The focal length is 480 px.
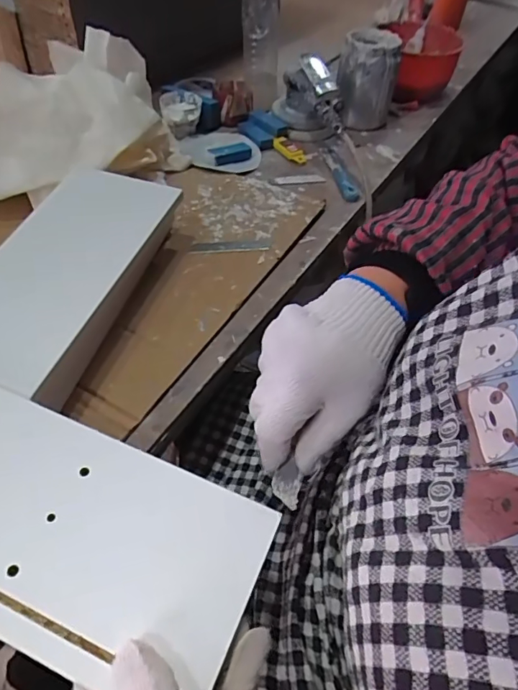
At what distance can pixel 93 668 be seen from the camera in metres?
0.238

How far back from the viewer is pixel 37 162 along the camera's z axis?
577 mm

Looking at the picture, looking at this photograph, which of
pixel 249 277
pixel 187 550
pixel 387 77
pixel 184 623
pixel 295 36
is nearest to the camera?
pixel 184 623

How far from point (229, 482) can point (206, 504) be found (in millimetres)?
181

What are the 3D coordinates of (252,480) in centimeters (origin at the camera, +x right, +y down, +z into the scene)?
(-0.6, 13.1, 46.2)

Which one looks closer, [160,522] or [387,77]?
[160,522]

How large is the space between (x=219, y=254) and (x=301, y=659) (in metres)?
0.404

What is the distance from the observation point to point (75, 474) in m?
0.301

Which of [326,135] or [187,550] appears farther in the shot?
[326,135]

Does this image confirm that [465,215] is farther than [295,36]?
No

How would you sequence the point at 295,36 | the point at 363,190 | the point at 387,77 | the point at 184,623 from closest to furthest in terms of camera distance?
the point at 184,623 < the point at 363,190 < the point at 387,77 < the point at 295,36

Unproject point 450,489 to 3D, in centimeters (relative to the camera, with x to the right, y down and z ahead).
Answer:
(8.2, 6.2, 20.6)

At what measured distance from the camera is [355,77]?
29.29 inches

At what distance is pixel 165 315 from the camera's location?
1.629 feet

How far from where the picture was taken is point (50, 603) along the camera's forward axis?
255 mm

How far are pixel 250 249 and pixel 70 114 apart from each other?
270 mm

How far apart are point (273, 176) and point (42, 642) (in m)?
0.616

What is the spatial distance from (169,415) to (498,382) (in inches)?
11.18

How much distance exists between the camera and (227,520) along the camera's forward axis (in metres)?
0.291

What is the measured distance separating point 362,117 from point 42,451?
72.6 centimetres

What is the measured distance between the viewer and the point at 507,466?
19.9cm

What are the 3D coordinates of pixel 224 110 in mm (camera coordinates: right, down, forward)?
(-54, -369, 752)

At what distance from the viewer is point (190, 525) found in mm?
288
